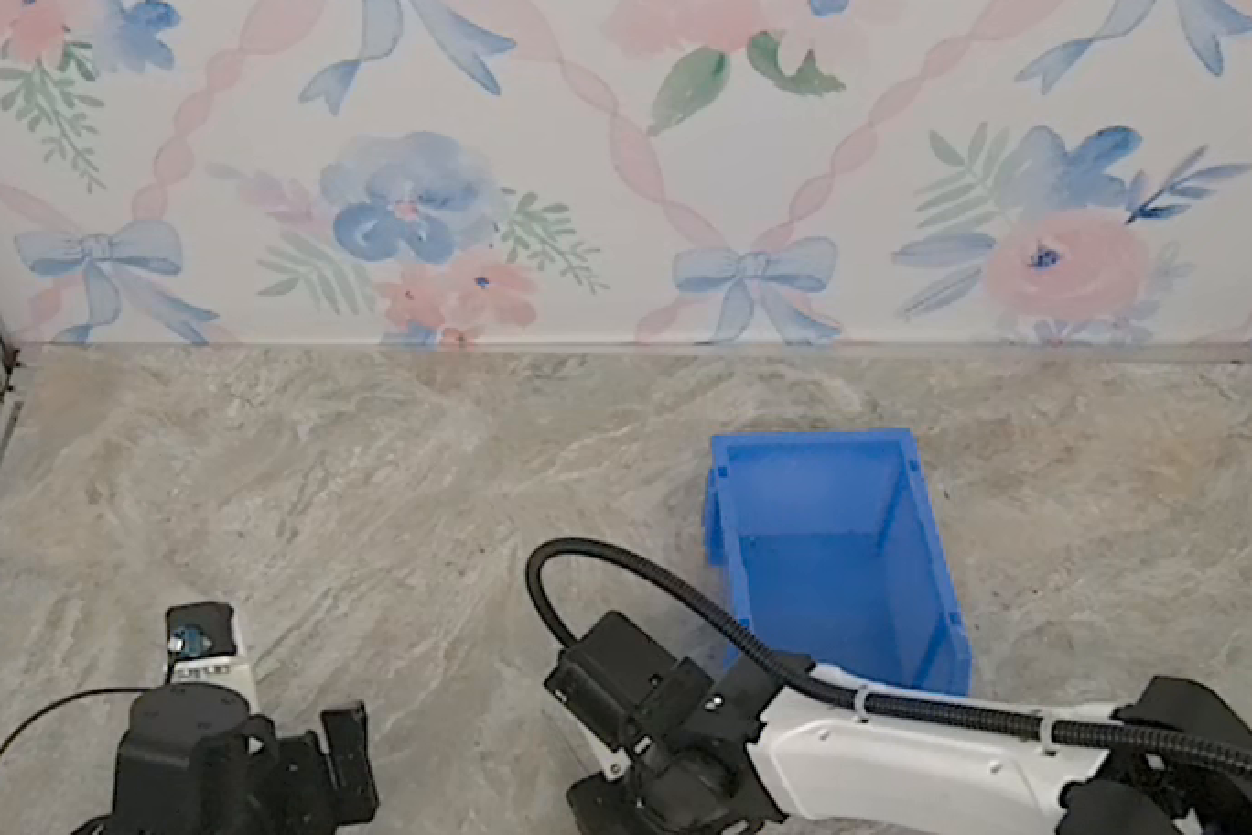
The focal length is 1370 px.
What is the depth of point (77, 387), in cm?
120.6
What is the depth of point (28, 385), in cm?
121.7
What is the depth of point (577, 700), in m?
0.769
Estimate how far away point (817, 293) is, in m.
1.218
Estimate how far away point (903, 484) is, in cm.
101.4
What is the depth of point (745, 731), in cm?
66.6
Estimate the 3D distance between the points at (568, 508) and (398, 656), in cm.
19.1
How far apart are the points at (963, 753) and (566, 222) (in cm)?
69.3
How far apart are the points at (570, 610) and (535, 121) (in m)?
0.387
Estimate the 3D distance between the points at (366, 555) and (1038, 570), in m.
0.533
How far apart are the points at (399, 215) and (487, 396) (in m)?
0.172
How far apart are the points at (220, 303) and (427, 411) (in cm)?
21.8
